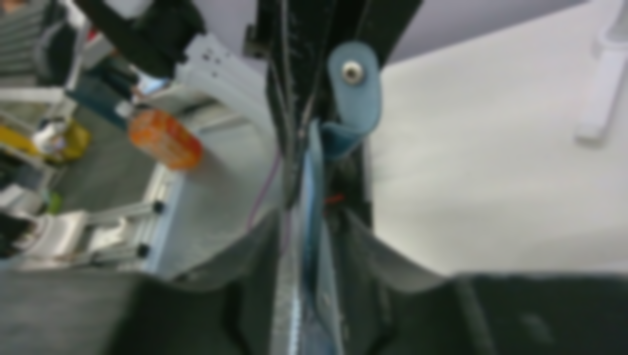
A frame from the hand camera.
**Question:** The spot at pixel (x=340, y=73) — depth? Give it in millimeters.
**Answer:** 133mm

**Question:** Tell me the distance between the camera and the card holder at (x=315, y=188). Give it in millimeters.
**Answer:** 121mm

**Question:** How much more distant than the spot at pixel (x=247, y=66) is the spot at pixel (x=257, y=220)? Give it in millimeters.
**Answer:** 199mm

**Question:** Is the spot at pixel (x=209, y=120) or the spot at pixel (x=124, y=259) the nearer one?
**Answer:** the spot at pixel (x=124, y=259)

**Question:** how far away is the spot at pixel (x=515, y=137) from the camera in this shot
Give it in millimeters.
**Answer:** 478mm

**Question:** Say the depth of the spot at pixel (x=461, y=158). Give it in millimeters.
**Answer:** 500mm

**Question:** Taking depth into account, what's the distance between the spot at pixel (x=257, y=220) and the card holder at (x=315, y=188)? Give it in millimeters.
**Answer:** 511mm

